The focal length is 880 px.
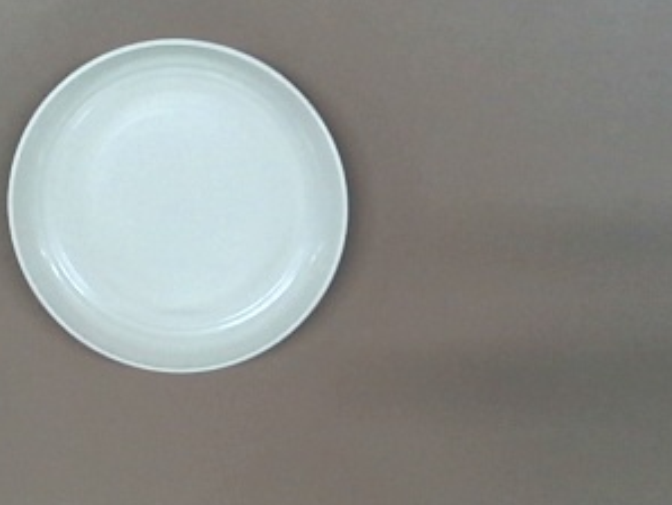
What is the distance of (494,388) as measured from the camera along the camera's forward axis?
57.4cm

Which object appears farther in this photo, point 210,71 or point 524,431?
point 524,431

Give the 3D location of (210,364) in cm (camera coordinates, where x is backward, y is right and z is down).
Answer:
(-53.3, -7.8, 6.9)

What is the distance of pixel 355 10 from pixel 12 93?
20.7 cm

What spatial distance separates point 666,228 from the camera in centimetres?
56.0

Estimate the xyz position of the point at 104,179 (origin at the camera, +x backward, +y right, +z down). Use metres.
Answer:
(-0.513, -0.139, -0.044)

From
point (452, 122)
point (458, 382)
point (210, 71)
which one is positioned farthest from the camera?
point (458, 382)

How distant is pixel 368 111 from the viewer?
0.525 m

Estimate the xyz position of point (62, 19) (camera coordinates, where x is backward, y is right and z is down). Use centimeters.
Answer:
(-49.4, -15.9, -13.5)

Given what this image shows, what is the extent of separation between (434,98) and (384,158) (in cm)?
4.5

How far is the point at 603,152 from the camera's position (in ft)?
1.787

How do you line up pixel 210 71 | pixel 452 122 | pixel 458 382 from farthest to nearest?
pixel 458 382 > pixel 452 122 > pixel 210 71

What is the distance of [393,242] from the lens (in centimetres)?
54.5

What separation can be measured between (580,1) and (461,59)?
74 millimetres

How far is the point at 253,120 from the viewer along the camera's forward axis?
51.3 centimetres

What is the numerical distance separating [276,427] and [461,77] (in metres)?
0.247

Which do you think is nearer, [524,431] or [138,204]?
[138,204]

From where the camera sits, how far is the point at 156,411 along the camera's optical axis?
1.828 ft

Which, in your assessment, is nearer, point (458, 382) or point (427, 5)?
point (427, 5)

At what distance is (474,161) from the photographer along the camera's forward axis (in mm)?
538

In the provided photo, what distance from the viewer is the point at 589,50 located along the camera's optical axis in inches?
20.85

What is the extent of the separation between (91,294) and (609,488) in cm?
36.4

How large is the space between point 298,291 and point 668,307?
0.767 ft
